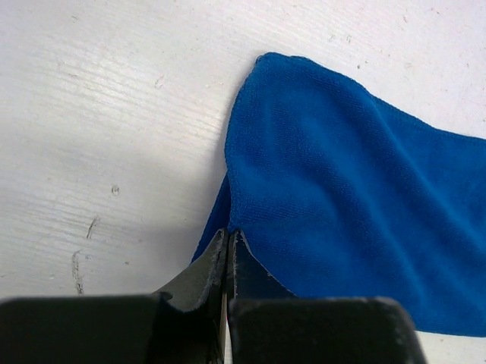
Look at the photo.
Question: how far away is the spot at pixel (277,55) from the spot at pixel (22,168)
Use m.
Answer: 0.145m

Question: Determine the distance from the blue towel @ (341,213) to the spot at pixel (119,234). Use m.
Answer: 0.130m

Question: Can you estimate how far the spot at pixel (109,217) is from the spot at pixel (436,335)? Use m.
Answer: 0.252m

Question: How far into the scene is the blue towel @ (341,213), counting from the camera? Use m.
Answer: 0.185m

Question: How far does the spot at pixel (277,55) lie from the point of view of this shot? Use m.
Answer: 0.170m

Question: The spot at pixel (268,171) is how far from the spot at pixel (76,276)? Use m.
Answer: 0.117m

